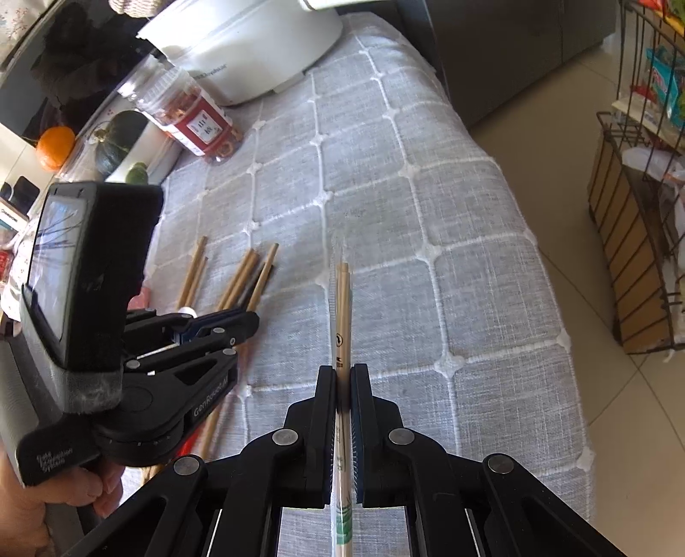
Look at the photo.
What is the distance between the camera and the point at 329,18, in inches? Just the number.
11.1
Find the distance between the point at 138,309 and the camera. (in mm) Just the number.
176
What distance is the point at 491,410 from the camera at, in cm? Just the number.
14.6
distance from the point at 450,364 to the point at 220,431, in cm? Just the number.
17.5
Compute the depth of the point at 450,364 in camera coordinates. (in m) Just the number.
0.165
